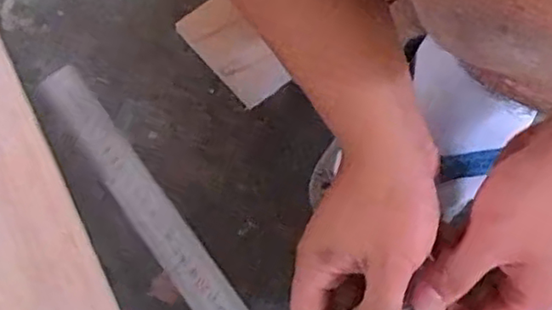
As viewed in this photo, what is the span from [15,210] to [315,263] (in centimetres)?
19.5

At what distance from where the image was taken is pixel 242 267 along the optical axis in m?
0.491

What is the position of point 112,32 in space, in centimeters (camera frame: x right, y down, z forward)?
(-14.6, -10.9, 56.0)

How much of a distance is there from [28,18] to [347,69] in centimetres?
33.0

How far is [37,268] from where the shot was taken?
0.390 m

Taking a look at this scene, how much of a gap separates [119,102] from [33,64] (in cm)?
8.5

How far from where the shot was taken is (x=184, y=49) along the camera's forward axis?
54.9 centimetres

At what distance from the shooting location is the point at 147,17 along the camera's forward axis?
1.859 feet

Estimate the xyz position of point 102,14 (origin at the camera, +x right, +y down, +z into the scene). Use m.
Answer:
(-0.157, -0.126, 0.568)

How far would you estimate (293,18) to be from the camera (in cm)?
37.2

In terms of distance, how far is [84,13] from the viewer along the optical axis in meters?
0.569

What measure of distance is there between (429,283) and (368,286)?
35 millimetres

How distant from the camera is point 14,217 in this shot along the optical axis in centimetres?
40.2

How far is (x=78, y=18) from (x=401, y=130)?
333 mm

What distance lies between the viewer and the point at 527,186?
357mm

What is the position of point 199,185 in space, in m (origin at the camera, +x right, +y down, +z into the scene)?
(-0.062, 0.025, 0.511)

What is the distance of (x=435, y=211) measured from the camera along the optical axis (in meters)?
0.373

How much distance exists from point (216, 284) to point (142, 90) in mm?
201
